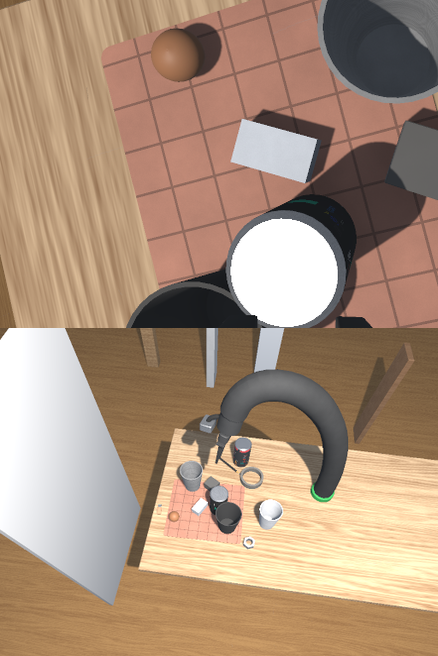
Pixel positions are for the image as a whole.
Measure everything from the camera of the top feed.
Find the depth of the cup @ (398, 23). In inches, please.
approx. 13.9 inches
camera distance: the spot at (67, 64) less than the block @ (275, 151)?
no
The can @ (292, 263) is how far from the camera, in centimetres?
approx. 26.5 centimetres
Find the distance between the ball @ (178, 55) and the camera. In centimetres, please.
approx. 37.4 centimetres
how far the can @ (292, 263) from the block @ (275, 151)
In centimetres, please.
approx. 11.7 centimetres
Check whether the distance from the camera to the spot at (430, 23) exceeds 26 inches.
no
